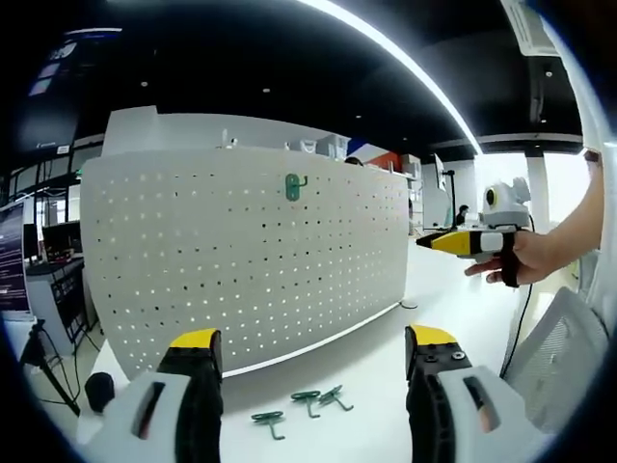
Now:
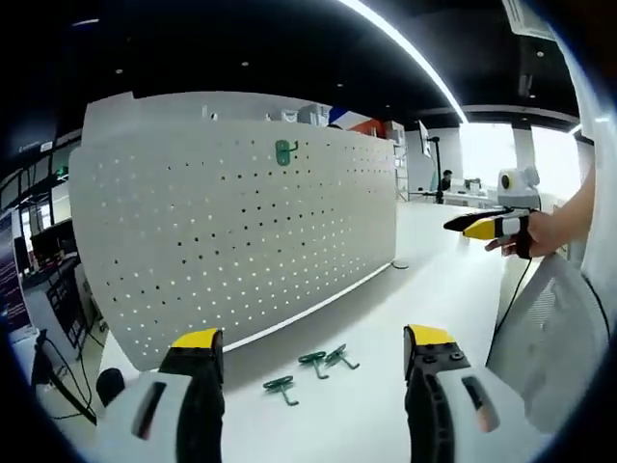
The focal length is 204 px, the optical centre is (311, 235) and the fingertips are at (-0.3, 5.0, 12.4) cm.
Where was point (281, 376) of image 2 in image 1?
[270, 411]
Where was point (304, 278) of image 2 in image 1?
[306, 315]
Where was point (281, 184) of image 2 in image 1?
[288, 220]
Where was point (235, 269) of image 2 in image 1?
[236, 301]
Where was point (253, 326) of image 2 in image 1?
[249, 358]
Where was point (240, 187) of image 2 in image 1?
[247, 220]
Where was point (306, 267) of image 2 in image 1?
[309, 305]
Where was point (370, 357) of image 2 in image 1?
[366, 399]
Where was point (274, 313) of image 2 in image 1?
[272, 347]
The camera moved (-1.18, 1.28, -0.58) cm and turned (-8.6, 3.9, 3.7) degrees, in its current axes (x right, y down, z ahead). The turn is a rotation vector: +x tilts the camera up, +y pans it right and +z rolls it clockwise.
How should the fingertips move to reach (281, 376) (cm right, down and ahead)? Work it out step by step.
In image 1: (270, 411)
Lens distortion: too large to triangulate
Estimated depth ≈ 24.8 cm
Right of the camera ≈ -4.5 cm
Down from the camera ≈ 21.0 cm
Offset = (right, down, depth) − fingertips = (-4.5, 21.0, 24.8) − (-0.3, 5.0, 12.4) = (-4.2, 16.0, 12.4) cm
Between the fingers? no
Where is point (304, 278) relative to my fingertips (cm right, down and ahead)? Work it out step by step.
In image 1: (306, 315)
Lens distortion: small
Without the rotation = (306, 315) rotated by (8.6, -3.9, -3.7) degrees = (297, 282)
Parallax in x = 297 − 304 = -7 px, too small to triangulate
Estimated depth ≈ 38.4 cm
Right of the camera = (x − centre x) × depth / focal length = (304 − 311) × 38.4 / 204 = -1.3 cm
Down from the camera = (y − centre y) × depth / focal length = (278 − 235) × 38.4 / 204 = 8.1 cm
Offset = (right, down, depth) − fingertips = (-1.3, 8.1, 38.4) − (-0.3, 5.0, 12.4) = (-1.0, 3.1, 26.0) cm
Between the fingers? no
